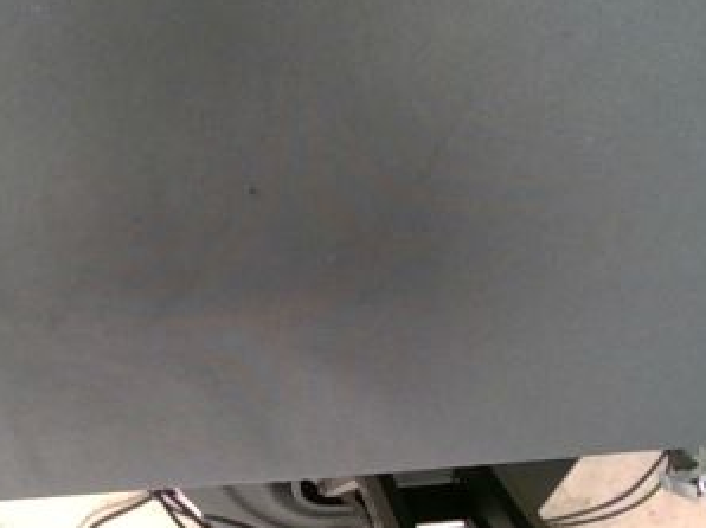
Checking: how far is point (285, 126) from my camera right now?
(A) 13.0cm (B) 20.2cm (C) 8.3cm
Answer:
B
Checking: how far is point (157, 512) from my camera right now?
(A) 77.3cm (B) 129.1cm (C) 215.7cm (D) 46.3cm
Answer:
B
Checking: how far is point (569, 297) from my camera right now?
(A) 23.6cm (B) 33.8cm
Answer:
A
Checking: how far is point (557, 446) from my camera right now?
(A) 25.9cm (B) 87.3cm (C) 47.5cm (D) 14.1cm
Answer:
A
Checking: how far is point (98, 43) from my camera right now?
(A) 34.9cm (B) 18.6cm (C) 9.9cm (D) 65.3cm
Answer:
B
Checking: how far is point (456, 117) from my camera right now?
(A) 20.9cm (B) 31.1cm (C) 14.1cm (D) 9.4cm
Answer:
A
What's the 3D distance point (143, 436) to point (569, 297)?
(A) 11.4cm (B) 19.5cm (C) 6.6cm (D) 33.4cm
Answer:
A
